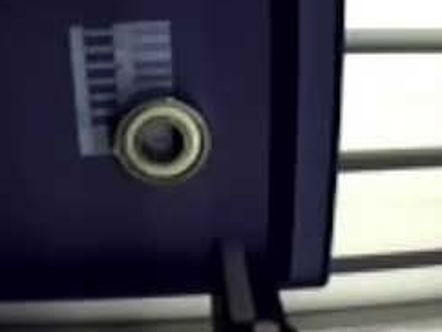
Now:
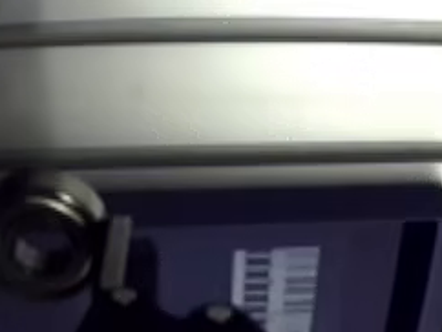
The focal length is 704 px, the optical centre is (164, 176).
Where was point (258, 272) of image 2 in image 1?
[100, 54]
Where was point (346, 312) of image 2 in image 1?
[215, 110]
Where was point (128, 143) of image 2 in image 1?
out of view
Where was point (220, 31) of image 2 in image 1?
out of view
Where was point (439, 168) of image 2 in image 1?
out of view
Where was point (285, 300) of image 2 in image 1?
[138, 90]
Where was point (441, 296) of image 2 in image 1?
[320, 76]
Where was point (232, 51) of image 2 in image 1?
out of view
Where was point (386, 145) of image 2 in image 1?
out of view
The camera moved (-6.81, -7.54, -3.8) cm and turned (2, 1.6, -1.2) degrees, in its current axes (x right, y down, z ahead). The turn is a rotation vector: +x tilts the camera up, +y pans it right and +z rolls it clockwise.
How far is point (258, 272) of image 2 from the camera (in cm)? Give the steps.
Match in image 1: (100, 54)
Lens distortion: small
Without the rotation = (100, 54) rotated by (-2, -1.6, 1.2) degrees = (83, 77)
Parallax in y = 77 - 272 = -195 px
Pixels from centre = 77 - 176 = -99 px
Depth = (focal length * move down - pixels from centre * move ahead) / parallax = (704 * (-7.54) - (-99) * (-3.8)) / (-195) = (-5308.16 - 376.2) / (-195) = -5684.36 / (-195) = 29.2 cm
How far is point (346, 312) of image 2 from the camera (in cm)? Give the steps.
Match in image 1: (215, 110)
Lens distortion: too large to triangulate
Depth ~ 29.7 cm
